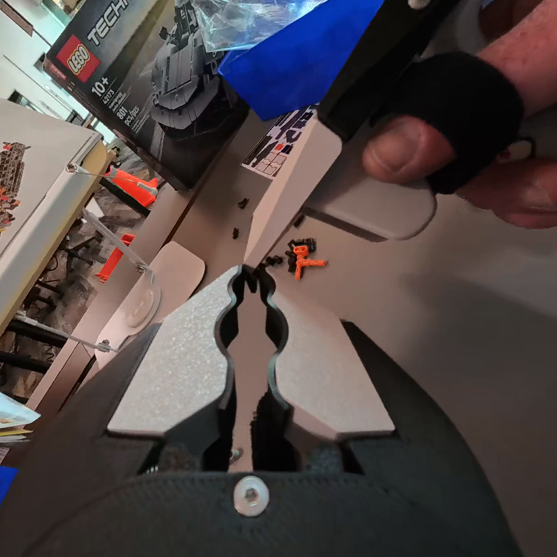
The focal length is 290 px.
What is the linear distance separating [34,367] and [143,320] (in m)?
1.854

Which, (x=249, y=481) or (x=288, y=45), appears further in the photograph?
(x=288, y=45)

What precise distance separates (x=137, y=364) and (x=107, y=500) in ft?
0.116

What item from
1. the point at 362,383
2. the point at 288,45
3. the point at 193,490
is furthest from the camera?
the point at 288,45

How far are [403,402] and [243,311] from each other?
242mm

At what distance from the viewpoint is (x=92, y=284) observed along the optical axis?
2.989 m

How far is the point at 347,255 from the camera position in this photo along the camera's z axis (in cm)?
26.3

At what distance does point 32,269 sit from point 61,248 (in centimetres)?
453.0

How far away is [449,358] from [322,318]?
0.126 metres

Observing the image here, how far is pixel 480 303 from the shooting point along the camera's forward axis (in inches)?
7.42

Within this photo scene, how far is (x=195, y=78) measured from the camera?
49.9cm

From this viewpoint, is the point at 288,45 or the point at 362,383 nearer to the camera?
the point at 362,383

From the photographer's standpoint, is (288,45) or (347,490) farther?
(288,45)

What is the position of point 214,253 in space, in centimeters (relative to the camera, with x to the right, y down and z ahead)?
(-9.0, -3.2, 39.1)

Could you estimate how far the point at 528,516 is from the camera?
13.2 centimetres

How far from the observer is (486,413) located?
0.159 meters

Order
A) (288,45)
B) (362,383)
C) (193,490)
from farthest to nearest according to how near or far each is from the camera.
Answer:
(288,45) > (362,383) > (193,490)

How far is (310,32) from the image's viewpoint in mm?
342

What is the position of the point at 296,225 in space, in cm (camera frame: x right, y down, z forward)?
(1.7, -5.6, 32.1)

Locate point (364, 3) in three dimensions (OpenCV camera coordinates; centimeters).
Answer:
(7.9, -25.7, 29.9)

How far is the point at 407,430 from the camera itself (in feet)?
0.210

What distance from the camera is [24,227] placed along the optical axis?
28.4 cm
